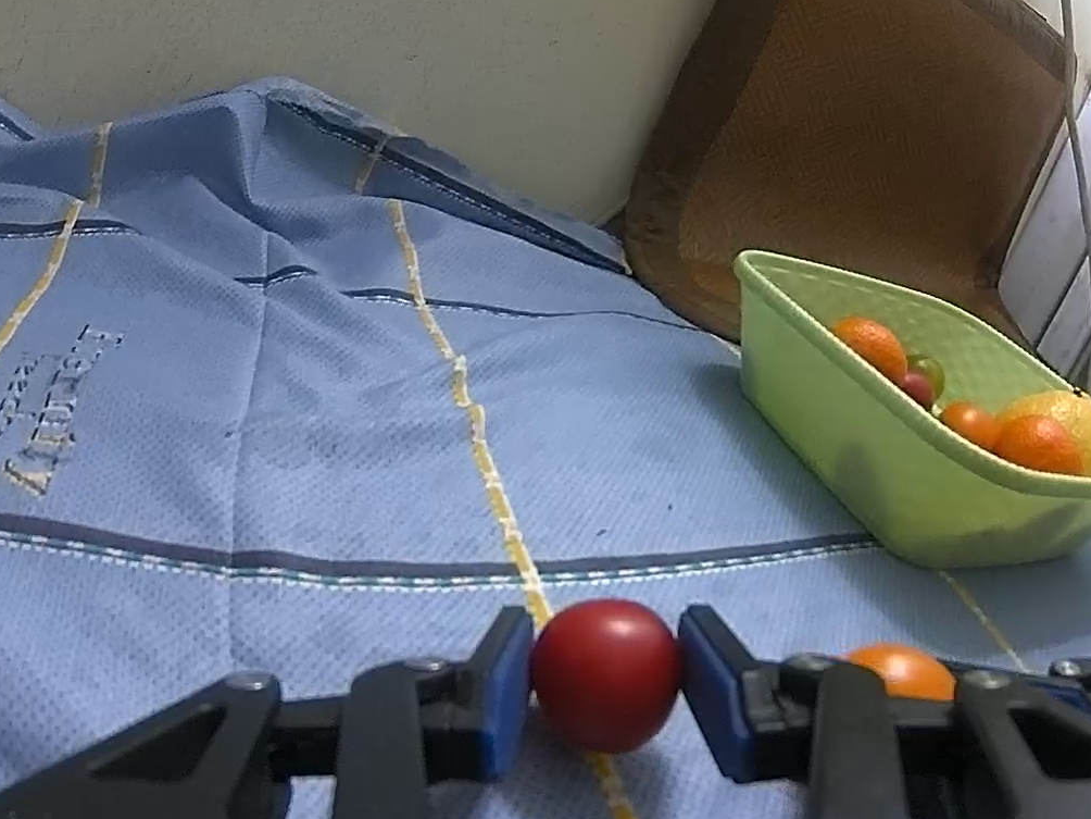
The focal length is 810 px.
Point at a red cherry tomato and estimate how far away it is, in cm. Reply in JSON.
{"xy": [606, 665], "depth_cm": 14.0}
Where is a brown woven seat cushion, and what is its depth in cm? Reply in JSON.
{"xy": [866, 104], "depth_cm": 47.6}
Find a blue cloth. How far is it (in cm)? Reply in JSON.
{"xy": [214, 458], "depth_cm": 18.9}
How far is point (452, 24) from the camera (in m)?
0.371
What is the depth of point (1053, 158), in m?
0.621
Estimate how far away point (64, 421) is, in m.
0.177
